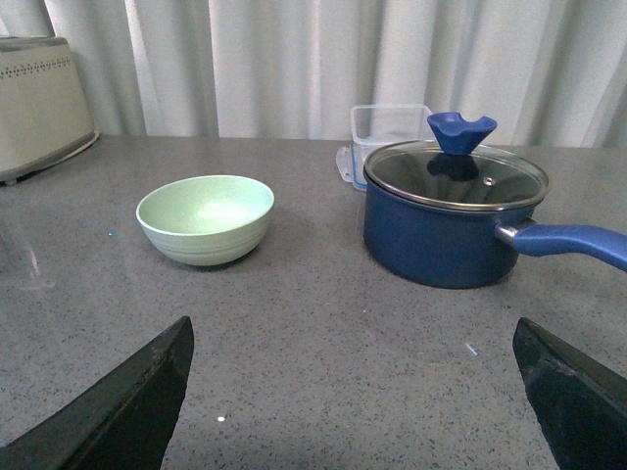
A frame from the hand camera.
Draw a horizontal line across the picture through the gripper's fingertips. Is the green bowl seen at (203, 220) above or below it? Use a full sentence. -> In the picture, the green bowl seen at (203, 220) is above the gripper's fingertips.
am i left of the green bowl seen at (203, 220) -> Nope.
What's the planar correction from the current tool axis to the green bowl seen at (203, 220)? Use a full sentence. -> In the end effector's frame, pointing the fingers straight at the green bowl seen at (203, 220) calls for a shift of 13.6cm to the left and 13.5cm down.
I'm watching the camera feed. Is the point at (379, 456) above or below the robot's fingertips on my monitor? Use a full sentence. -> In the picture, the point at (379, 456) is below the robot's fingertips.
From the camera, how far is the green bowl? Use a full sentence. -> The green bowl appears at a camera distance of 44.7cm.
